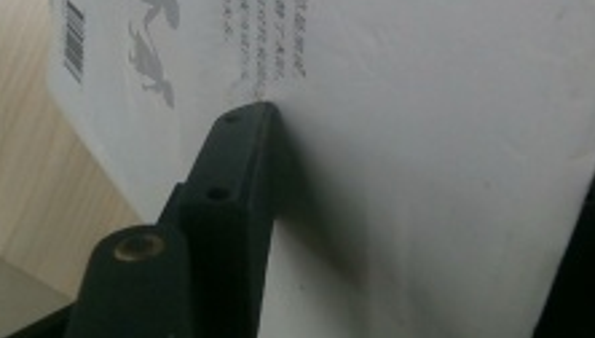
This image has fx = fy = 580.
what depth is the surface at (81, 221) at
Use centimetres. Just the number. 26.0
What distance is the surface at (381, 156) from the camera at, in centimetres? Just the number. 8.6
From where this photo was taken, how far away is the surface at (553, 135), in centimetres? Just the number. 6.3
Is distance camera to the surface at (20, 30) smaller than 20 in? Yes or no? Yes.
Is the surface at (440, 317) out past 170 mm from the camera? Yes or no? No.
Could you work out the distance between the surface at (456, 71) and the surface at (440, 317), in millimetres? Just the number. 35
